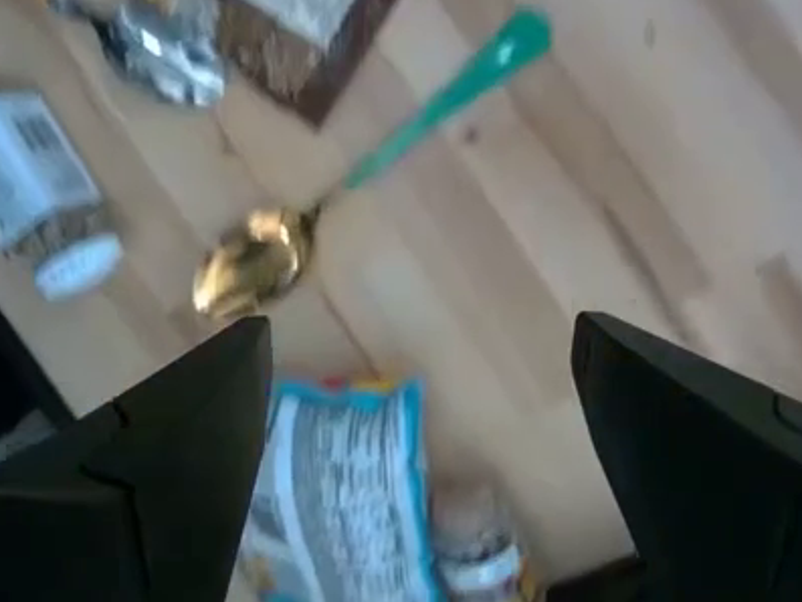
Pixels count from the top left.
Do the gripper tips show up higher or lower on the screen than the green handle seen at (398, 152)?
Lower
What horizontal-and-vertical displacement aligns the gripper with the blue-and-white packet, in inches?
left 1.1; down 5.8
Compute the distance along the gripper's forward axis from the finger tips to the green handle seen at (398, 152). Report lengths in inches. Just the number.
7.6
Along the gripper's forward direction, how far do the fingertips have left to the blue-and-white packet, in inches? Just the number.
5.3
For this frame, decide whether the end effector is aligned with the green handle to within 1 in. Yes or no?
Yes
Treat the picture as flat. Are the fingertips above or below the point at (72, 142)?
Below
